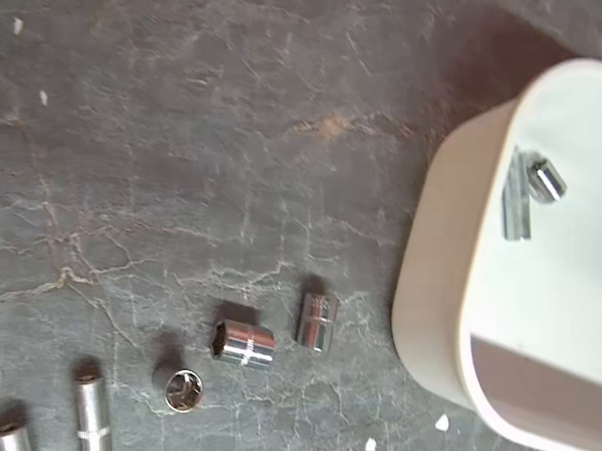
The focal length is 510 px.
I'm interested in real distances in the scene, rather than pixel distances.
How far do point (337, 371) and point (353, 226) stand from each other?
0.239ft

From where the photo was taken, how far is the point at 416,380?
0.940 feet

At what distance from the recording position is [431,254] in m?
0.27

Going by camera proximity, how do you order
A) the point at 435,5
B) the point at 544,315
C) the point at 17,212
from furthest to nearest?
the point at 544,315 → the point at 435,5 → the point at 17,212

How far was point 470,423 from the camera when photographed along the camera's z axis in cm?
31.6

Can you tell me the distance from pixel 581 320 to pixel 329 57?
0.726 ft

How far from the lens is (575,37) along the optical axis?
0.37 metres

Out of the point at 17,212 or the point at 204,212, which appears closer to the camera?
the point at 17,212

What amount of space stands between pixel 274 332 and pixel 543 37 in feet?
0.77

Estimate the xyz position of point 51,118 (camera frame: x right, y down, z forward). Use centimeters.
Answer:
(-11.0, -4.5, 21.6)

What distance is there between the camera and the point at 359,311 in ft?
0.93

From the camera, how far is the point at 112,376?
22.0 cm

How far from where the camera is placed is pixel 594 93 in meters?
0.28

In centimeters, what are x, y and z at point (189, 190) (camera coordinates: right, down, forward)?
(-5.4, -1.5, 24.4)

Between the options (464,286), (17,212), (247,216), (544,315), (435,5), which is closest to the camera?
(17,212)

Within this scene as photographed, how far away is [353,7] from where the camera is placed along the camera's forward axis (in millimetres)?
294

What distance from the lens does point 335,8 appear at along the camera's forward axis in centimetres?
28.9

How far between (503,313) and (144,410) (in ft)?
0.71

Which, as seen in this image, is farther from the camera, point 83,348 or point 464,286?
point 464,286

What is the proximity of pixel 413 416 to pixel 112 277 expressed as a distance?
0.18m

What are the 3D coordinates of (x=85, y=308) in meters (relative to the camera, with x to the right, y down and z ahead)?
(-0.098, 0.035, 0.216)

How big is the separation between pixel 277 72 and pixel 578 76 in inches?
5.21

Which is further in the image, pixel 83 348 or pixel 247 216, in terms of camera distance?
pixel 247 216
